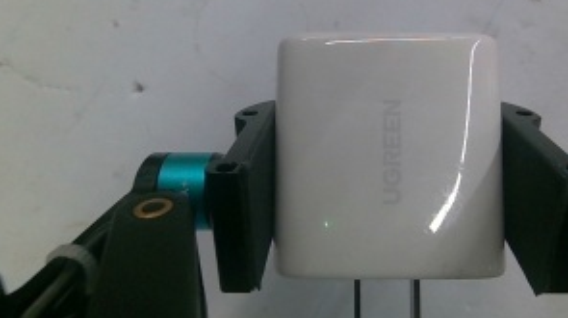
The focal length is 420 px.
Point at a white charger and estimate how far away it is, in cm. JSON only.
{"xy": [391, 187], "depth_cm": 9.2}
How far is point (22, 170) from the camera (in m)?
0.173
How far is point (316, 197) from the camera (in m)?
0.093
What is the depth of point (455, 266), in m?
0.091
